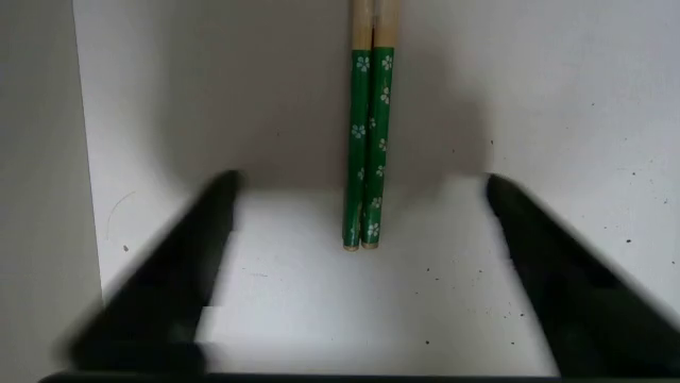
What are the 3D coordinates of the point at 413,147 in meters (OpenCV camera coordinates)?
(0.029, -0.016, 0.131)

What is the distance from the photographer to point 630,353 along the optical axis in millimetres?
64

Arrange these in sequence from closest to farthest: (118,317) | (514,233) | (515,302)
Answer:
(118,317), (514,233), (515,302)

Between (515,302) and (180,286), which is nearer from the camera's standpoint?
(180,286)

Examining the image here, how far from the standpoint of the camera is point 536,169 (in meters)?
0.14

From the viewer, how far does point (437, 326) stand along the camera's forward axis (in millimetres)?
161

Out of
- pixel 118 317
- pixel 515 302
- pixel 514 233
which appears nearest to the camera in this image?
pixel 118 317

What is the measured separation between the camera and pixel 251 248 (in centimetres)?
14.0

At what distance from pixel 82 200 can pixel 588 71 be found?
7.41 inches

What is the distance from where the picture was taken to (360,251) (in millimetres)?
145

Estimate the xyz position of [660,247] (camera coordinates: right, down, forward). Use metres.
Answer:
(0.147, 0.026, 0.156)

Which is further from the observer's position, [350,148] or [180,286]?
[350,148]

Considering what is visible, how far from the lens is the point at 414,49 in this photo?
12.0cm

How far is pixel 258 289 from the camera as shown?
0.15 metres

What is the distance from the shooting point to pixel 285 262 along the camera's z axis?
144 mm

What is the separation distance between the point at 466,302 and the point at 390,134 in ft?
0.29

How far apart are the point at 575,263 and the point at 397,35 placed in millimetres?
86

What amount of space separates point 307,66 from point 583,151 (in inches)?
4.51

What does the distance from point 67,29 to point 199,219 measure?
7.2 cm

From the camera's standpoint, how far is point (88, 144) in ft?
0.38

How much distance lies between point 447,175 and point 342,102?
0.165ft

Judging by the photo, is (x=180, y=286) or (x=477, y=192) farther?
(x=477, y=192)

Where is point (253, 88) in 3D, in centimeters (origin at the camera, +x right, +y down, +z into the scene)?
(-2.9, -3.5, 11.9)
